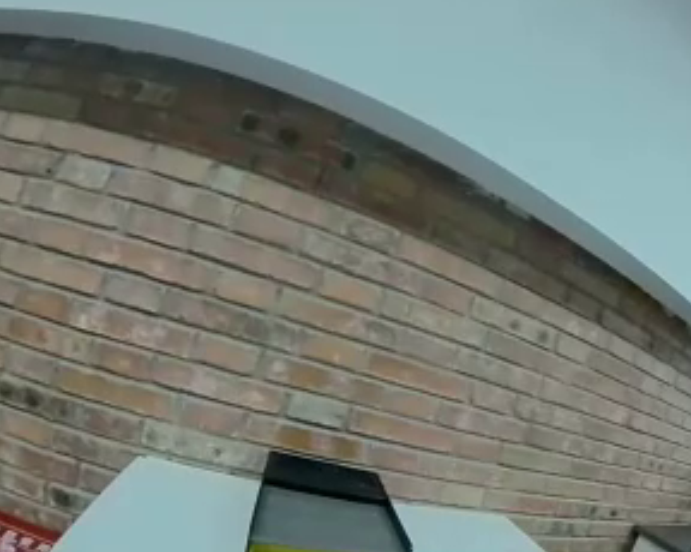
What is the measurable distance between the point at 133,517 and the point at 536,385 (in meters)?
0.806

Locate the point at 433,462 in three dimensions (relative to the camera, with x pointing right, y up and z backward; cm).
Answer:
(17.2, -38.0, -66.4)

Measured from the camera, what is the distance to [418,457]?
662 mm

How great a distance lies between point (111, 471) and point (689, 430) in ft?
5.386

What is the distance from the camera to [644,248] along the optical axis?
2.167 ft

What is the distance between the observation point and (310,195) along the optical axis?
69.7cm

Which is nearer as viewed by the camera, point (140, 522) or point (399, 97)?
point (140, 522)

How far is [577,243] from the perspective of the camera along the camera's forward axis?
782mm

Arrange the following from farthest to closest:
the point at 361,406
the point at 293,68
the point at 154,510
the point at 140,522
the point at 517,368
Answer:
the point at 517,368 > the point at 361,406 > the point at 293,68 > the point at 154,510 > the point at 140,522

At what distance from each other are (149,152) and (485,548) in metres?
0.947

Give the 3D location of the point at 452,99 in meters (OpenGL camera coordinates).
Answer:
(0.167, 0.309, -0.612)

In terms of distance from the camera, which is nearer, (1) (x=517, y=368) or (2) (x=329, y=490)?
(2) (x=329, y=490)

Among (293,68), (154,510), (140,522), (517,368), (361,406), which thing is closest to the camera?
(140,522)

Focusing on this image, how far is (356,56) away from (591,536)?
129.1 centimetres

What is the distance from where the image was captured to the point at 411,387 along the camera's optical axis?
67.9 centimetres

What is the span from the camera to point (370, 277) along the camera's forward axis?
0.696 m

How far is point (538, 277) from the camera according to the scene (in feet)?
2.475

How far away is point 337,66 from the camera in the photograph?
58.5 centimetres

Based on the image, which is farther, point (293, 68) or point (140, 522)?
point (293, 68)

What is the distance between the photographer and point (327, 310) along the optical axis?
2.220 ft

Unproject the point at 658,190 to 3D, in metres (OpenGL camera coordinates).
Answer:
(0.712, 0.257, -0.689)

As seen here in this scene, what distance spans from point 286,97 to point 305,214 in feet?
0.764

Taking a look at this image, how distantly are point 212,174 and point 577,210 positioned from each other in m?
0.674
